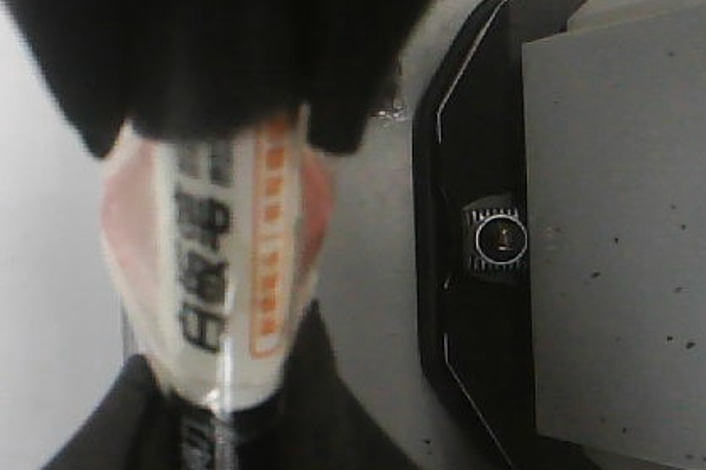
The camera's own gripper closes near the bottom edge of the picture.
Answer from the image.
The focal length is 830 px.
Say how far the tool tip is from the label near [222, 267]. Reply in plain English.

The label near [222, 267] is located 1.5 inches from the end effector's fingertips.

